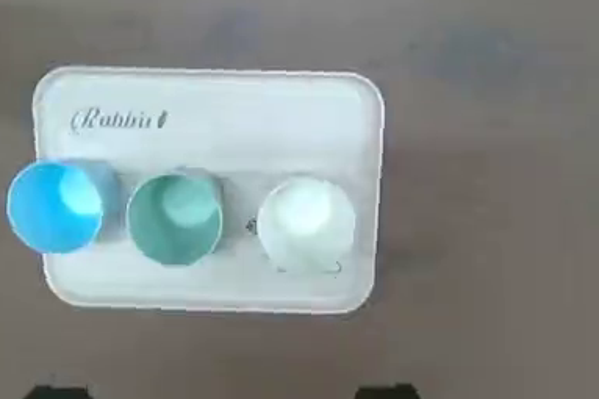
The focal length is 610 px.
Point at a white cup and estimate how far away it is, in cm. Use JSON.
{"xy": [307, 222], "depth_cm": 55.8}
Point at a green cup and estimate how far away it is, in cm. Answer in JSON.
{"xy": [175, 216], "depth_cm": 55.0}
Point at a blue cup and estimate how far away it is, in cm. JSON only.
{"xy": [60, 207], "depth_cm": 52.6}
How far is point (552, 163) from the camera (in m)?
0.538
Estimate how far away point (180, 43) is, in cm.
52.4
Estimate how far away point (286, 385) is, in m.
0.598
